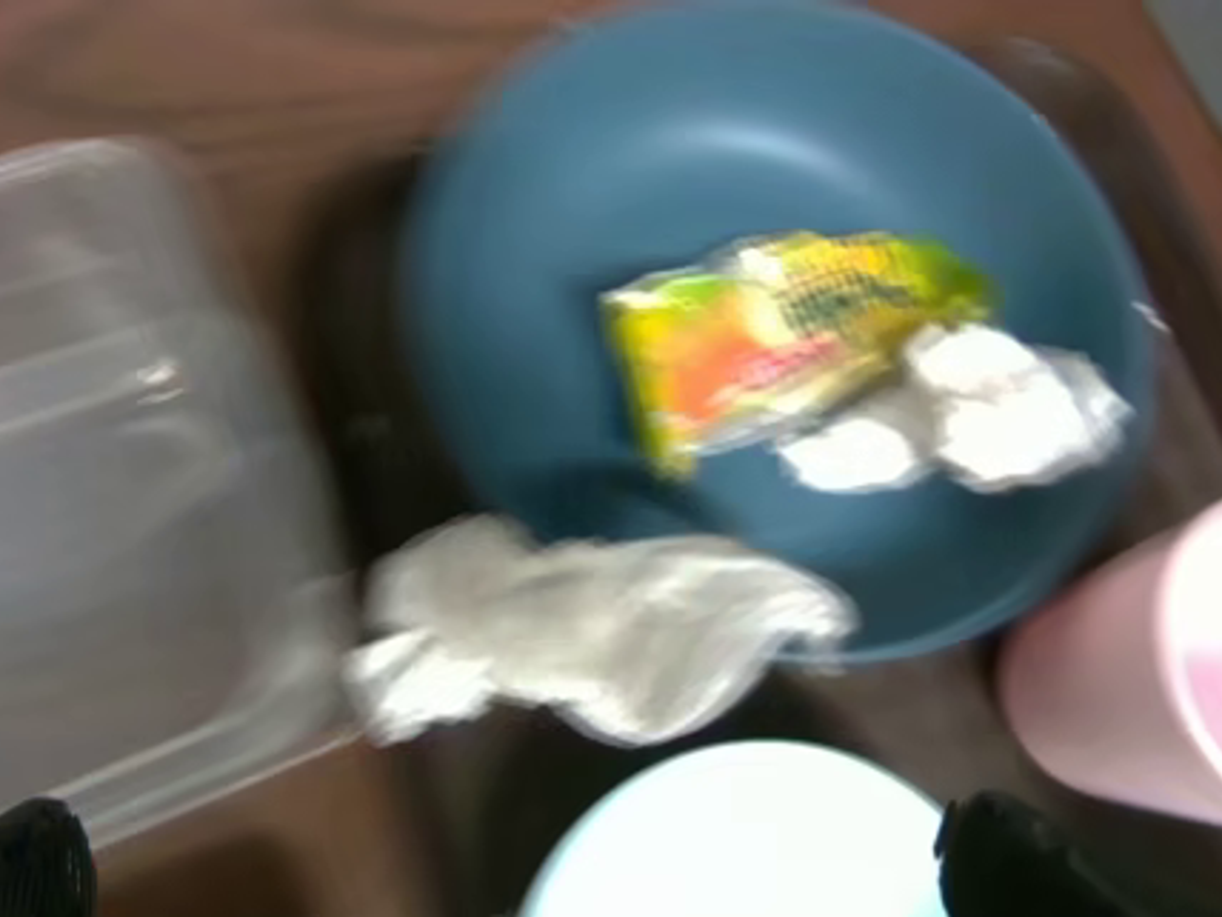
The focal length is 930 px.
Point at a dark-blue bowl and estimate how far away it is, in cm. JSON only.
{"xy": [703, 127], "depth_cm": 30.2}
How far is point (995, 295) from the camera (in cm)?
28.7
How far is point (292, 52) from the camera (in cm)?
32.5
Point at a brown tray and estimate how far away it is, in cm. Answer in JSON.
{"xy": [512, 775], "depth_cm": 26.0}
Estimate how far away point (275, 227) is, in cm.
30.5
